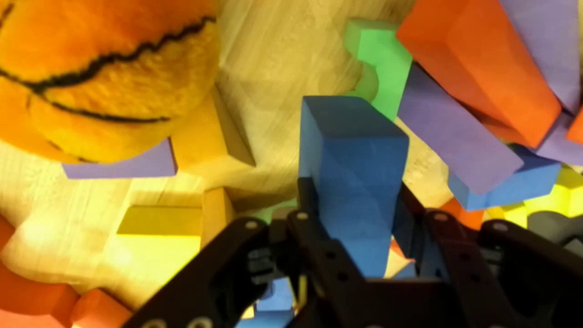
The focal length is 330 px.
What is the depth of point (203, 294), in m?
0.086
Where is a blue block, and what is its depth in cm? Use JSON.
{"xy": [364, 169], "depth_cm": 13.5}
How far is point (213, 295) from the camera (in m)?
0.086
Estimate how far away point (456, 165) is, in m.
0.236
